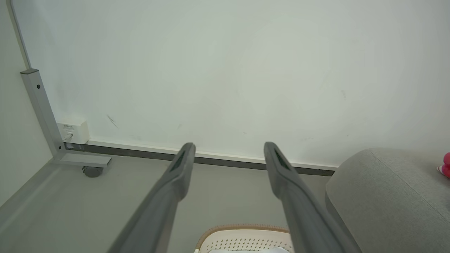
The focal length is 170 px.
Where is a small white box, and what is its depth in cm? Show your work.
Pixel: (72, 127)
Edges: (70, 118), (76, 143)
Span in pixels = sqrt((76 - 70)**2 + (143 - 118)**2) = 26 px
True span ~ 10.0 cm
Distance from the camera = focal length * true span / span in pixels = 170 * 10.0 / 26 = 65.4 cm
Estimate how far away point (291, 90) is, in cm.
65.5
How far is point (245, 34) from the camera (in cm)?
55.1
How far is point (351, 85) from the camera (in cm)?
65.4
